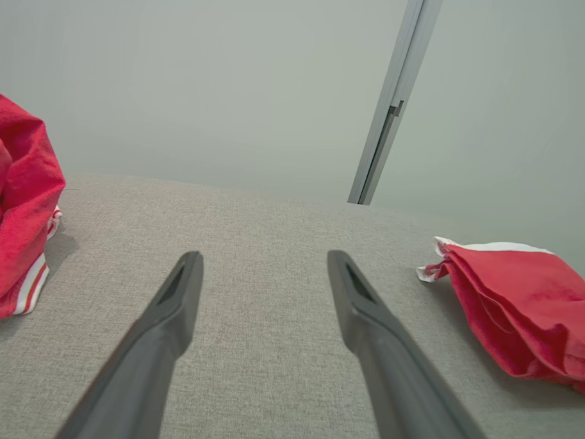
Input: What's the z-distance of the spot at column 229, row 388 from the camera? Answer in a sentence.
Output: The depth is 7.6 in.
Input: From where this photo was taken, how far away is the spot at column 188, row 12? Tell me briefly.
Output: Looks like 19.0 in.
Input: Does the camera see the spot at column 543, row 161 at a greater distance than the spot at column 152, row 183?
Output: yes
Input: the spot at column 132, row 174 vs the spot at column 40, row 390, which is further away
Answer in a sentence.
Output: That's the spot at column 132, row 174.
Input: Is the spot at column 320, row 169 less than 10 in out from the lens?
Output: no
Input: How much is the distance from the spot at column 152, row 183 to the spot at column 229, row 388? Answer in a sentence.
Output: That's roughly 11.9 in.
Input: Between the spot at column 132, row 174 and the spot at column 320, row 169, how far is it? Answer in a sentence.
Output: My estimate is 14.7 in.
